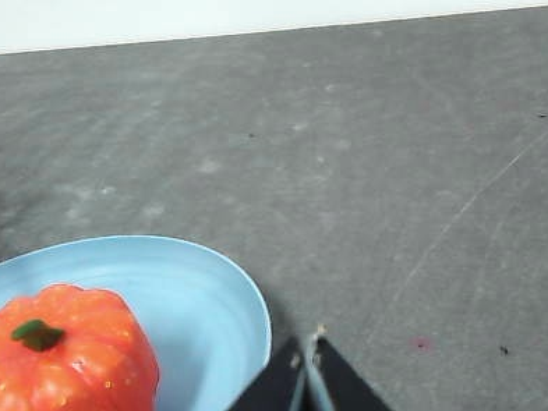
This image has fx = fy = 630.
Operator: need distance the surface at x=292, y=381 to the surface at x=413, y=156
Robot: Around 14.1in, point to point.
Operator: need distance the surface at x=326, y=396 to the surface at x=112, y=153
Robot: Around 17.9in, point to point.
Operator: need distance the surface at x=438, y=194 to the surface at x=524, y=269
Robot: Around 3.5in, point to point.
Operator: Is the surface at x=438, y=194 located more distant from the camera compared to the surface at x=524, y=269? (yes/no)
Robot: Yes
